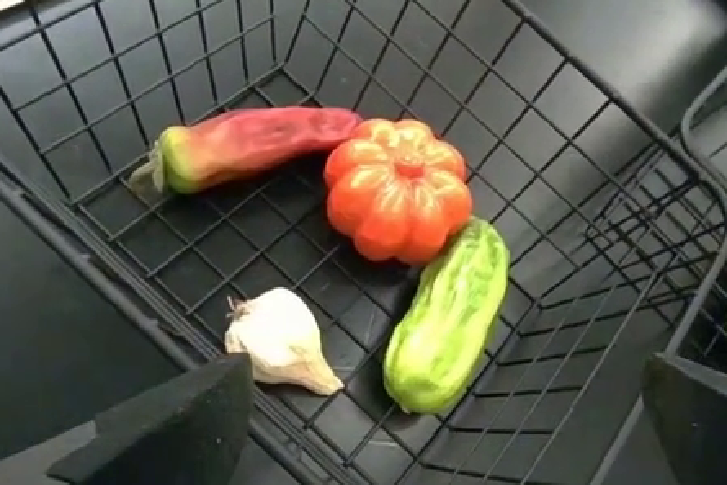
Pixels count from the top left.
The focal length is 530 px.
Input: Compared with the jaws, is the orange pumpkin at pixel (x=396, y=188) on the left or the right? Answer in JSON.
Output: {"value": "left"}
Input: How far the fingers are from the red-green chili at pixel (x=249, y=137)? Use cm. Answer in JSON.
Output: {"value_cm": 21.7}
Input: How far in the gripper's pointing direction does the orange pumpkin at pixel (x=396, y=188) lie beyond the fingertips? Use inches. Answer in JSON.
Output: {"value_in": 6.7}
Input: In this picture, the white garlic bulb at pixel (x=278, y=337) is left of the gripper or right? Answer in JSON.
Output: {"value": "left"}
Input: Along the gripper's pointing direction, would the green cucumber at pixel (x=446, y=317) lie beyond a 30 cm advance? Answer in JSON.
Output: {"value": false}
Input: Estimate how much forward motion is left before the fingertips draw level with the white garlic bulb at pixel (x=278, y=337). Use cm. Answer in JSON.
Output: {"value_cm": 12.6}
